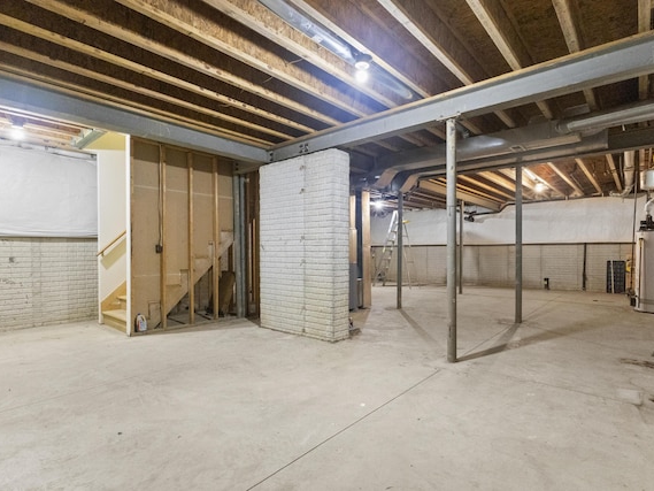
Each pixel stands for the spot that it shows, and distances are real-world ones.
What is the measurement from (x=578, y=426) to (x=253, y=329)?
3.84 metres

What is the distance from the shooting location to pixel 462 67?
2.92 metres

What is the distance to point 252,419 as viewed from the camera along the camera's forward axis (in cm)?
223

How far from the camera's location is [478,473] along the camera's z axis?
1651 mm

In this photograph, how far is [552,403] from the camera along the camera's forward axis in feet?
7.85

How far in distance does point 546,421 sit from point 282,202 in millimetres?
3711

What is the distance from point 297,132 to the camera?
454 centimetres

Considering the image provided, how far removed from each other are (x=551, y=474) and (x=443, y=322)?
3.66 meters

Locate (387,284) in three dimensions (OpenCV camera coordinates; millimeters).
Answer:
(2034, 1300, 11459)

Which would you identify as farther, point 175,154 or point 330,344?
point 175,154

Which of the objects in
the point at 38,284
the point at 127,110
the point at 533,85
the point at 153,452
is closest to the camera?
the point at 153,452

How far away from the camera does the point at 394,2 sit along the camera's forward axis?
2160mm

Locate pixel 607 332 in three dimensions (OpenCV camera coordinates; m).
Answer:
(3.69, 1.15, 4.46)

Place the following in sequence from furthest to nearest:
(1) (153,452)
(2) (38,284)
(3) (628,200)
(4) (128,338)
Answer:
(3) (628,200) → (2) (38,284) → (4) (128,338) → (1) (153,452)

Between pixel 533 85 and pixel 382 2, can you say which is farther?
pixel 533 85

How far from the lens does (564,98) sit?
12.3ft

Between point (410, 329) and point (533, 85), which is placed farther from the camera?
point (410, 329)

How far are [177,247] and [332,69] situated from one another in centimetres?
343

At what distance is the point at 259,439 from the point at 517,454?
1.40 metres

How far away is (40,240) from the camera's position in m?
5.31

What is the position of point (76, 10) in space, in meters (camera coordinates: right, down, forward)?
(-1.61, -1.51, 2.27)

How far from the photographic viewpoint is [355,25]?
248 centimetres

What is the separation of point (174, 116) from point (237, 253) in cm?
240
